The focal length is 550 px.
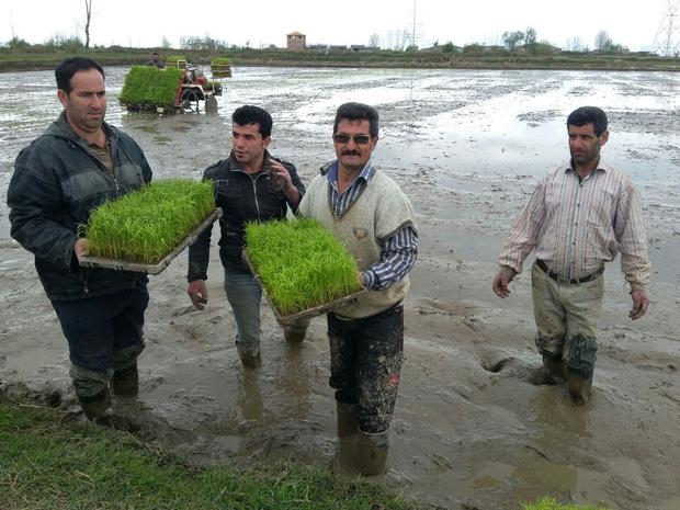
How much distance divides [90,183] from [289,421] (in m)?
2.23

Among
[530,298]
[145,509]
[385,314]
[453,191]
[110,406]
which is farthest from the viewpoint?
[453,191]

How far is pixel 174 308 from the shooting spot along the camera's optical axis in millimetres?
6000

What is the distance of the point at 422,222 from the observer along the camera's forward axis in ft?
27.9

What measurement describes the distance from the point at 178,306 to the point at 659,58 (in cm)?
7501

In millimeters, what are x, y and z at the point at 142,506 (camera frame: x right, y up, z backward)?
(-1019, -1292, -2854)

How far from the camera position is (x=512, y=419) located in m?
4.29

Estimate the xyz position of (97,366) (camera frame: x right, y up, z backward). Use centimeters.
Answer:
(-163, -75, -372)

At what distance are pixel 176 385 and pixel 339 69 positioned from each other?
51.7m

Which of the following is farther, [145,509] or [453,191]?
[453,191]

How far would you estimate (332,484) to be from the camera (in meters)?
3.24

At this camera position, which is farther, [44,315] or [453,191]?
[453,191]

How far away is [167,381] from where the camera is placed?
4.76 meters

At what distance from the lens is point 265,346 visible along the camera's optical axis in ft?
17.5

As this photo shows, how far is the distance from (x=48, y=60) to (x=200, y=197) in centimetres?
4932

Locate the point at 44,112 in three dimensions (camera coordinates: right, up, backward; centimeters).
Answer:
(-1051, 507, -1972)

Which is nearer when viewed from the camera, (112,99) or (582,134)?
(582,134)

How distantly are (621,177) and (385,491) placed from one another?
265 centimetres

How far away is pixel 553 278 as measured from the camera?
4.20 metres

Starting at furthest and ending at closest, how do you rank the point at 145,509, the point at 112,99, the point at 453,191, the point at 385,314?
the point at 112,99, the point at 453,191, the point at 385,314, the point at 145,509

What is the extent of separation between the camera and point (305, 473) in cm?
331

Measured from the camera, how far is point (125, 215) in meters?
3.34

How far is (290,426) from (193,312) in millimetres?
2208
